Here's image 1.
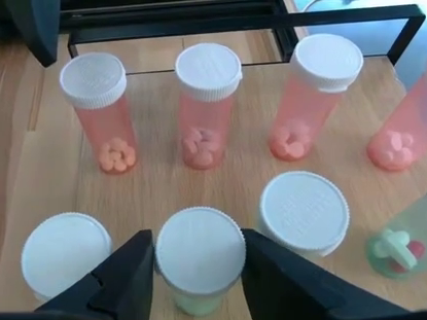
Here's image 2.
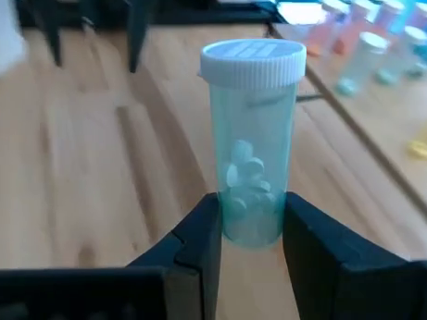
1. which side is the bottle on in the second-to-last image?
right
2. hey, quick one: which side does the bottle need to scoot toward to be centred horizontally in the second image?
left
